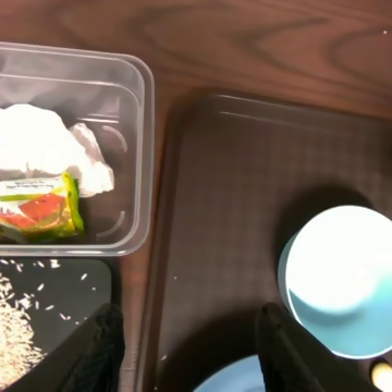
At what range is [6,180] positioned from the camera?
27.8 centimetres

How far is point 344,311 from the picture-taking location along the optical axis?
1.073 feet

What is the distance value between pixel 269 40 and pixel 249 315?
274 millimetres

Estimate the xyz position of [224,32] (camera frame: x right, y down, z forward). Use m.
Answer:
(0.029, -0.167, 0.361)

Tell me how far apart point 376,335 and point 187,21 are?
0.34m

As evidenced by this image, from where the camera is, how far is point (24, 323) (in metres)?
0.28

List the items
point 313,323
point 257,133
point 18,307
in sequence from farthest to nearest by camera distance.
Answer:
point 257,133 → point 313,323 → point 18,307

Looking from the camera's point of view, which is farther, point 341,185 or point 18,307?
point 341,185

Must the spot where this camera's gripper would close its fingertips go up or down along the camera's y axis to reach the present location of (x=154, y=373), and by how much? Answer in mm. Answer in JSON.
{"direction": "down", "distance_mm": 115}

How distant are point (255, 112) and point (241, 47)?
0.07 m

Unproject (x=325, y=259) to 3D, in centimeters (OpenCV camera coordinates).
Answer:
(12.1, 6.0, 33.3)

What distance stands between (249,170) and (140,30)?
17.4cm

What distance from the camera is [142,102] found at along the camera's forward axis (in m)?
0.24

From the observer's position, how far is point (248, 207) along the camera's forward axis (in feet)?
1.09

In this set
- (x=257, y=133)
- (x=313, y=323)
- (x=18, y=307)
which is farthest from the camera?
(x=257, y=133)

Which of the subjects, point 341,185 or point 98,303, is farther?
point 341,185

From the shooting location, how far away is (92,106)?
299 mm

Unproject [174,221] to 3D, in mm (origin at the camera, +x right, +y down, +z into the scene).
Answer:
(-19, 23, 319)

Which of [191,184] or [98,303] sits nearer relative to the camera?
[98,303]

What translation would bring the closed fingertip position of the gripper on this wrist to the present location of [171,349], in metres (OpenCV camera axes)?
(-0.018, 0.097, 0.204)

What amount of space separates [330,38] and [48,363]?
16.24 inches

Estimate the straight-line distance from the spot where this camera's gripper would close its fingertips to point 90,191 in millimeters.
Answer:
207

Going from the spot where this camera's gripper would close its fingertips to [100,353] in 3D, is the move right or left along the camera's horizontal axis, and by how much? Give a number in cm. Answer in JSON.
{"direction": "left", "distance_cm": 1.7}

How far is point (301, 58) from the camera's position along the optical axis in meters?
0.37

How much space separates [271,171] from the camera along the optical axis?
34.2 cm

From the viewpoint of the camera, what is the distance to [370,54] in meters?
0.39

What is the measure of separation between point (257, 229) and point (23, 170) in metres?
0.21
